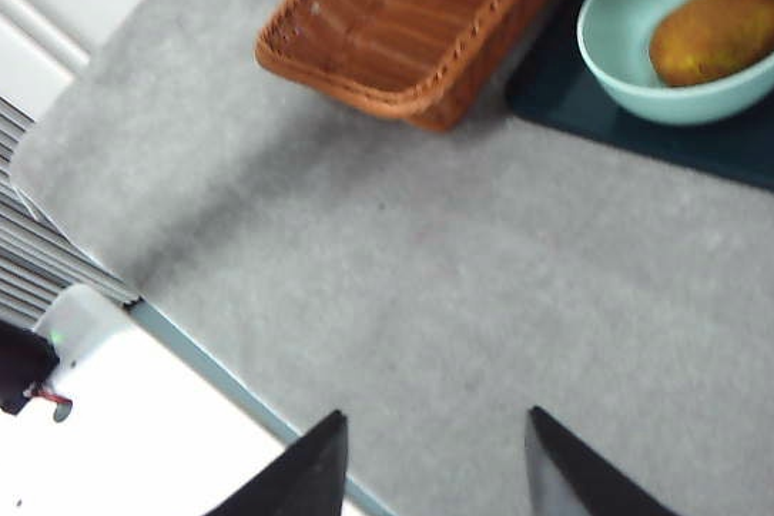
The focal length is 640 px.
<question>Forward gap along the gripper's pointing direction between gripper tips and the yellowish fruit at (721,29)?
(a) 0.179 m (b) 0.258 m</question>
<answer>(b) 0.258 m</answer>
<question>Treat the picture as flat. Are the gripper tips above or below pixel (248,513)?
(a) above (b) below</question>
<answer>(a) above</answer>
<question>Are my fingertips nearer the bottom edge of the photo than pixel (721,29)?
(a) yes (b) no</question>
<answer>(a) yes</answer>
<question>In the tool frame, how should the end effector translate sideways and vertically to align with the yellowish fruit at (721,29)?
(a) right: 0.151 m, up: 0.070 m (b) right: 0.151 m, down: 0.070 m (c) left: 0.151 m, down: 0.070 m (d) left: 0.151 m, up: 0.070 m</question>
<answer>(a) right: 0.151 m, up: 0.070 m</answer>
